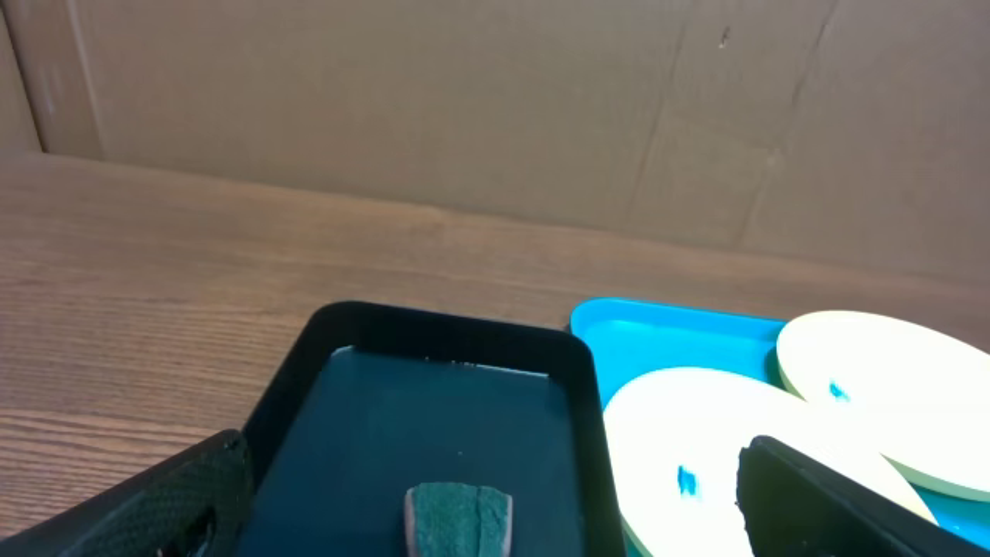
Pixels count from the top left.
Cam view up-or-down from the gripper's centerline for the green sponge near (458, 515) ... down
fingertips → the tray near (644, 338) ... 35.8 centimetres
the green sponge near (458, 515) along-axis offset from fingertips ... 8.9 centimetres
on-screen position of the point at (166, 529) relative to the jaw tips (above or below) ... below
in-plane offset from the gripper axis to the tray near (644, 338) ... 12.6 centimetres to the right, then 16.2 centimetres down
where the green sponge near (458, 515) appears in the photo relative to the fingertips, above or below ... below
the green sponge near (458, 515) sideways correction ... 1.7 centimetres to the left
